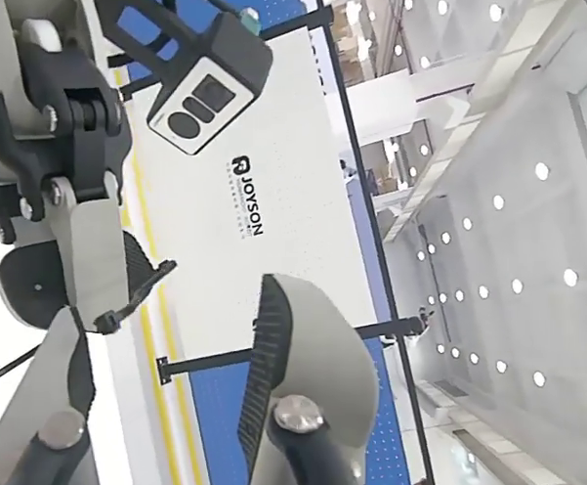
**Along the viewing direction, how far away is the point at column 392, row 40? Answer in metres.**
5.79

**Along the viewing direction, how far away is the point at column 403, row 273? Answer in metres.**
6.53

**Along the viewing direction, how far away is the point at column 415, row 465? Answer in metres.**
1.63

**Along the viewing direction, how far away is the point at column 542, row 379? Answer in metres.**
5.28

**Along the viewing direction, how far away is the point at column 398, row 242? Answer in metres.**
6.52

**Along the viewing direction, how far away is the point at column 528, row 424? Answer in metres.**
5.47

